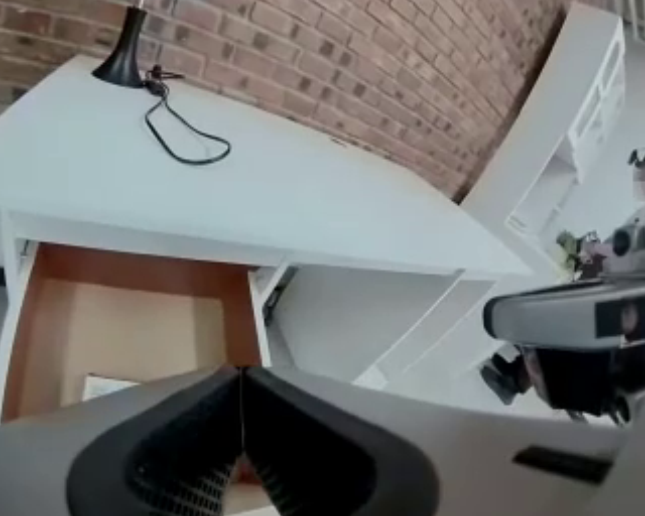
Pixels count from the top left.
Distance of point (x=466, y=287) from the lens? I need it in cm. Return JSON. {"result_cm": 100.1}
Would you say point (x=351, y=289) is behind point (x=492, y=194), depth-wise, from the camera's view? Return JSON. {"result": false}
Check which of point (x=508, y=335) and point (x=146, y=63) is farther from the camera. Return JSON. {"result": "point (x=146, y=63)"}
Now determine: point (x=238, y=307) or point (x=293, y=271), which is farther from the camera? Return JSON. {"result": "point (x=293, y=271)"}
